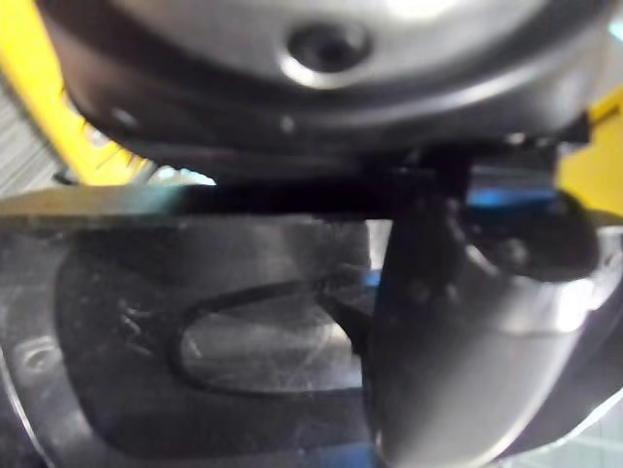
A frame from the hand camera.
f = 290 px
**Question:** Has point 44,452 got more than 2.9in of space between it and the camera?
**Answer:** Yes

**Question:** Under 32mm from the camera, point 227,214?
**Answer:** No

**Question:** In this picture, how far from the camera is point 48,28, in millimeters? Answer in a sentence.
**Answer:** Point 48,28 has a depth from the camera of 50mm.

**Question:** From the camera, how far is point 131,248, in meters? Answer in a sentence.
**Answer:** Seen from the camera, point 131,248 lies at a depth of 0.125m.

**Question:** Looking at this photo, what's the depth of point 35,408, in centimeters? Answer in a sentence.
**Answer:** Point 35,408 sits 12.7cm from the camera.

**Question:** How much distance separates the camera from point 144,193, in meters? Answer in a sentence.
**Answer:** Point 144,193 sits 0.076m from the camera.

